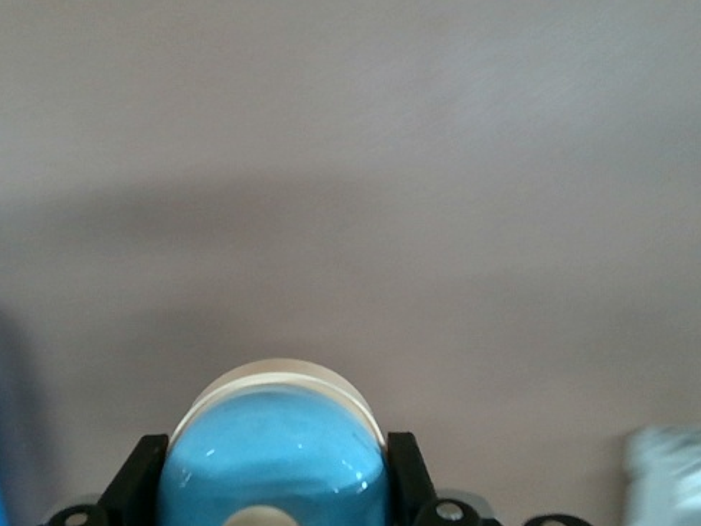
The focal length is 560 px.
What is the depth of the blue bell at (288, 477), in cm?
13.1
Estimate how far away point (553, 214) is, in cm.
27.2
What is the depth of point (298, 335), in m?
0.286
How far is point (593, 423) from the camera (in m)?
0.291
